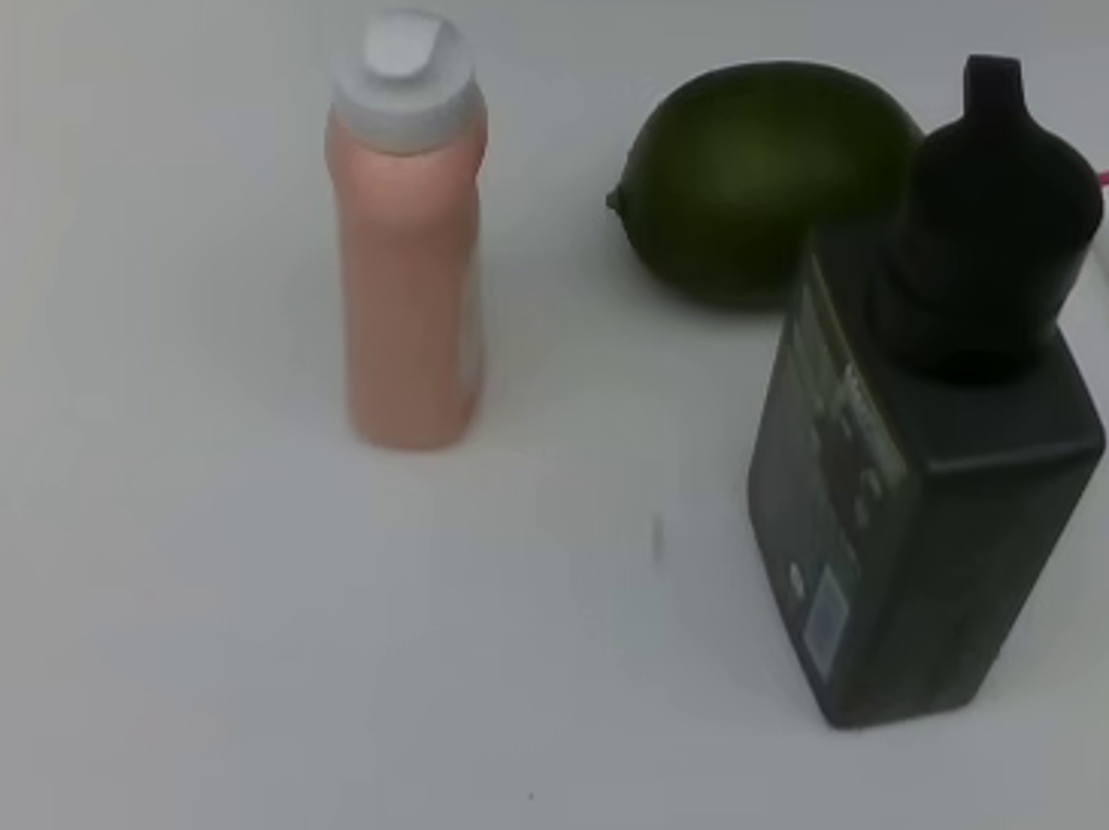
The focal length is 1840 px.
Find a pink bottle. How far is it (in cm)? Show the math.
Position in the image: (404, 119)
Opposite edges: (340, 230), (477, 230)
Size in pixels = 477 − 340 = 137 px
Real size ≈ 2.8 cm
Depth = focal length × real size ÷ size in pixels = 1840 × 2.8 ÷ 137 = 37.6 cm
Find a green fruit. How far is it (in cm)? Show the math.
Position in the image: (762, 149)
Opposite edges: (647, 266), (864, 82)
Size in pixels = √((864 − 647)² + (266 − 82)²) = 285 px
Real size ≈ 6.8 cm
Depth = focal length × real size ÷ size in pixels = 1840 × 6.8 ÷ 285 = 43.9 cm
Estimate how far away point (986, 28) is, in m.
0.528
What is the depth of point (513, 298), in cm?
46.7
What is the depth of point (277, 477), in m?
0.432
